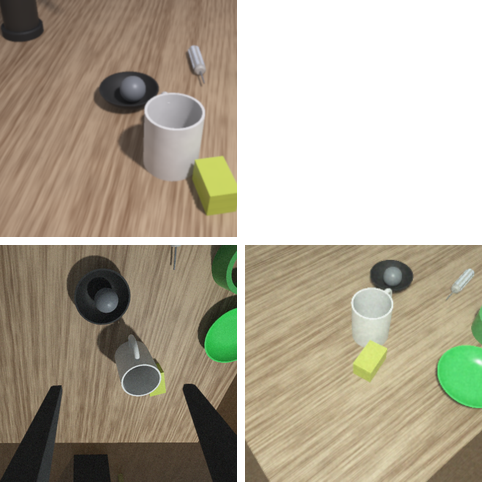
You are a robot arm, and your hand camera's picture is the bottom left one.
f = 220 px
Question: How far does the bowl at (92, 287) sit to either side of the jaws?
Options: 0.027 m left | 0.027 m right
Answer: 0.027 m left

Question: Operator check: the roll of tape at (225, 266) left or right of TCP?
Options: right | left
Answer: right

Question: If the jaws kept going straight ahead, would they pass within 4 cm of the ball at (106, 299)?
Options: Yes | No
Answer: No

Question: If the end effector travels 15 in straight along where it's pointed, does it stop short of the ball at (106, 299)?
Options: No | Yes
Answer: No

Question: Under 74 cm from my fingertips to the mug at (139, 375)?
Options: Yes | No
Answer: Yes

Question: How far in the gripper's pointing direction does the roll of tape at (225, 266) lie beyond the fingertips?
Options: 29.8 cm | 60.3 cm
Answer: 29.8 cm

